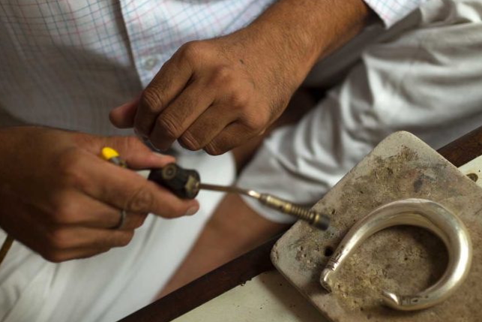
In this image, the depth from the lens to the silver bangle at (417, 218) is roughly 42.8 cm.
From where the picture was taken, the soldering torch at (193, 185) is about 43.9 cm away.
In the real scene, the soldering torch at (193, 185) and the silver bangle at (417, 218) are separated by 15.3 cm, point to point.
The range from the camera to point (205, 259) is 68.2 cm.
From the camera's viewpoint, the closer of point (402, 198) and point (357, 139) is point (402, 198).
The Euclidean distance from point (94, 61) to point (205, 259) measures 23.8 cm.
